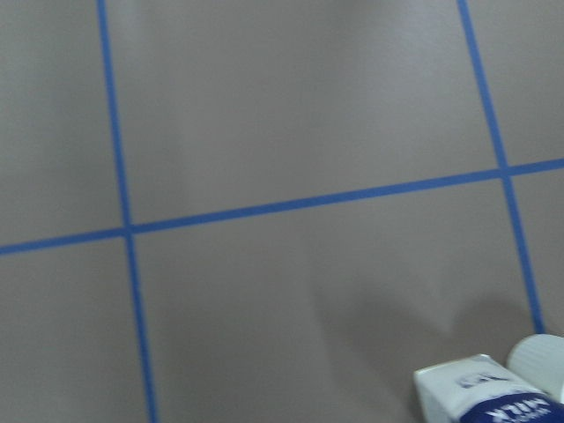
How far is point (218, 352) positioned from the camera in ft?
1.364

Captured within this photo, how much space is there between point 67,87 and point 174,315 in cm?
27.7

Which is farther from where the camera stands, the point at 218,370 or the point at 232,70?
the point at 232,70

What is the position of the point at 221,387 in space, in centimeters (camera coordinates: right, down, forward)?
(-6.1, 17.6, 41.2)

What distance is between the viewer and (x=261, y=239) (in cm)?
42.3

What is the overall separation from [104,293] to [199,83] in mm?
245

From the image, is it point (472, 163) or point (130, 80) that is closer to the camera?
point (472, 163)

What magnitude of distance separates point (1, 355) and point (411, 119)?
0.499m

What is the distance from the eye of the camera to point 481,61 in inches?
16.69

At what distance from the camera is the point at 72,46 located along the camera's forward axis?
458 millimetres

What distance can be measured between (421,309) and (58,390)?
382 millimetres

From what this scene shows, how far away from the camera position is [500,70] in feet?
1.383

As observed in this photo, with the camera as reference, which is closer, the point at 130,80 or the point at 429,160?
the point at 429,160

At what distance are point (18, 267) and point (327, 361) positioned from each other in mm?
342

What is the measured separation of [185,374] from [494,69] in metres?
0.447

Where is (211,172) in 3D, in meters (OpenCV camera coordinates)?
(-0.075, -0.043, 0.433)

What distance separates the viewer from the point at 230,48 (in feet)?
1.458

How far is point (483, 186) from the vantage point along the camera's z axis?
413mm

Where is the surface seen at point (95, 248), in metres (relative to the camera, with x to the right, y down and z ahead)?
(-0.198, 0.037, 0.435)

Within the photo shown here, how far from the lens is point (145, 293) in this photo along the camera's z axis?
1.398 ft

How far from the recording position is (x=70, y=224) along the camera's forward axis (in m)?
0.439
